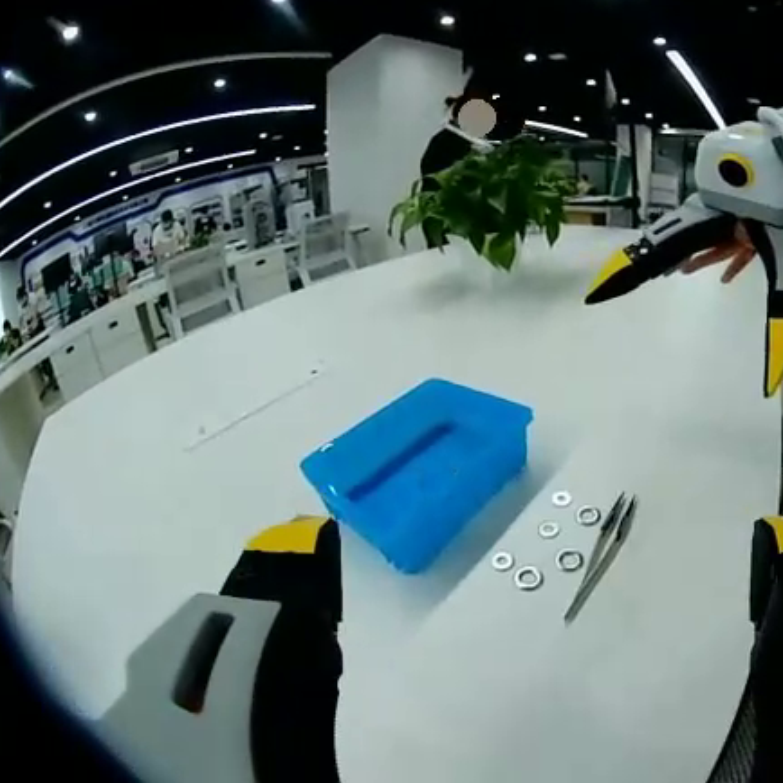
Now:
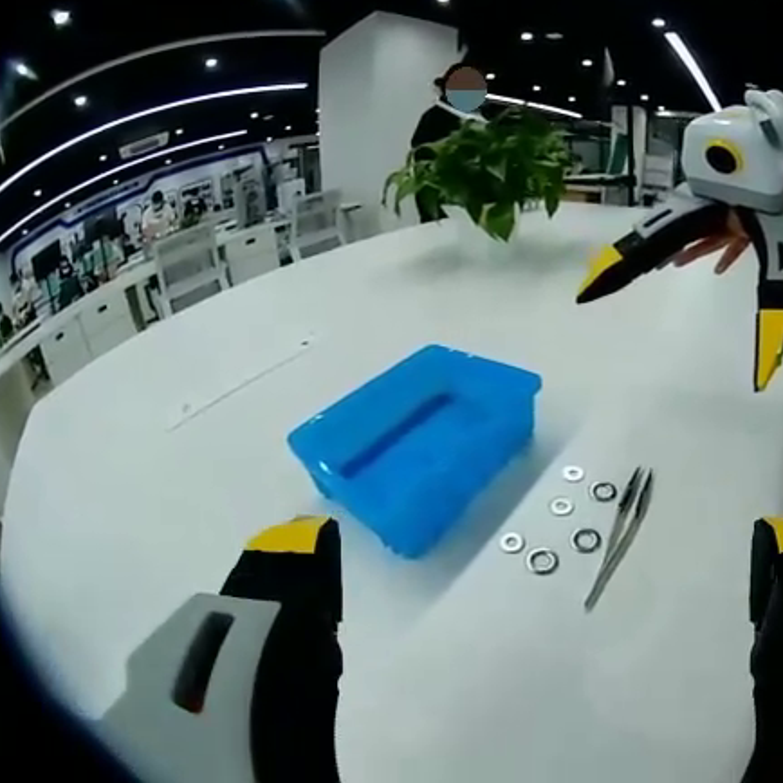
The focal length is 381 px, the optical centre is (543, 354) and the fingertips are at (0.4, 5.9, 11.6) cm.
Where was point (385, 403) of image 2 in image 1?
[390, 432]
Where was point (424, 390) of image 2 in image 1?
[427, 421]
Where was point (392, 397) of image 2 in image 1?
[397, 427]
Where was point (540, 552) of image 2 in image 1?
[527, 571]
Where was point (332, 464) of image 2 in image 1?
[340, 488]
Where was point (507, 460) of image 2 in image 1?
[501, 486]
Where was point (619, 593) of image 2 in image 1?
[599, 608]
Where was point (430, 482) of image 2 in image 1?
[429, 505]
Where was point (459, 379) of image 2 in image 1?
[458, 411]
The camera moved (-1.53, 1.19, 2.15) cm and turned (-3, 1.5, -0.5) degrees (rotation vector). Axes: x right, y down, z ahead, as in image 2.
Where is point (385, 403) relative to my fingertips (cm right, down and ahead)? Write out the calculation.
In image 1: (390, 432)
Lens distortion: small
Without the rotation = (390, 432) rotated by (3, -1.5, 0.5) degrees = (379, 411)
Parallax in y = 411 − 403 = 8 px, too small to triangulate
Estimated depth ≈ 30.0 cm
Right of the camera ≈ -13.3 cm
Down from the camera ≈ 4.1 cm
From the fingertips = (right, down, depth) − fingertips = (-13.3, 4.1, 30.0) − (0.4, 5.9, 11.6) = (-13.7, -1.8, 18.4) cm
If I closed now, would that point be between the fingertips? no
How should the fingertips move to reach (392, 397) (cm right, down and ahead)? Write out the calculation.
In image 1: (397, 427)
Lens distortion: small
Without the rotation = (397, 427) rotated by (3, -1.5, 0.5) degrees = (386, 406)
Parallax in y = 406 − 397 = 9 px, too small to triangulate
Estimated depth ≈ 30.8 cm
Right of the camera ≈ -13.0 cm
Down from the camera ≈ 3.7 cm
From the fingertips = (right, down, depth) − fingertips = (-13.0, 3.7, 30.8) − (0.4, 5.9, 11.6) = (-13.4, -2.2, 19.2) cm
If I closed now, would that point be between the fingertips? no
